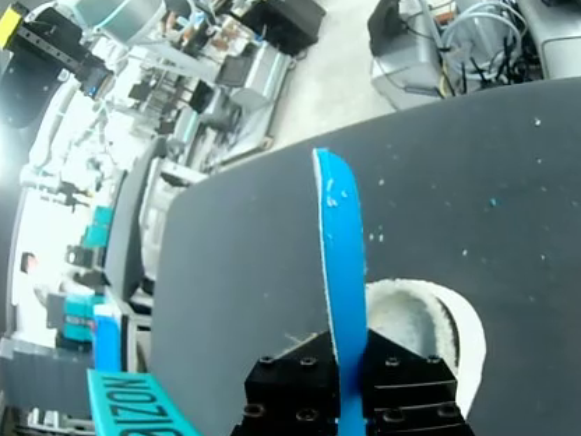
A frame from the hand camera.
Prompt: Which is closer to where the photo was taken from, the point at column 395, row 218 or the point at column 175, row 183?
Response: the point at column 395, row 218

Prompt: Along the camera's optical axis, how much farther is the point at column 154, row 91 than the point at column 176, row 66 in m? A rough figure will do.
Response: 1.4 m

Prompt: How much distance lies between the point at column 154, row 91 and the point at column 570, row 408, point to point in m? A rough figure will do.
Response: 4.0 m

